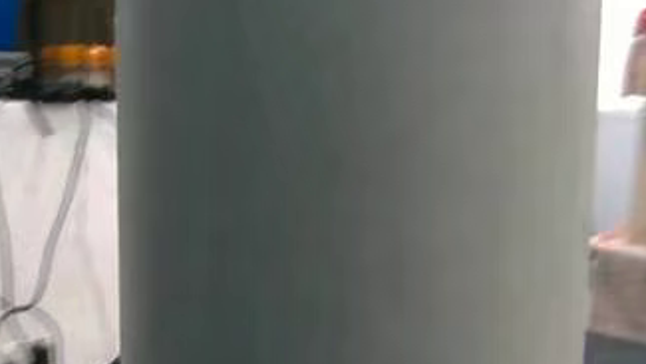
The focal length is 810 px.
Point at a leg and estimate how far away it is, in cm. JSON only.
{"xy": [360, 297], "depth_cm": 5.5}
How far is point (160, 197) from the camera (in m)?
0.059
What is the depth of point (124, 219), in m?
0.064
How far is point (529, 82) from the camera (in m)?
0.056
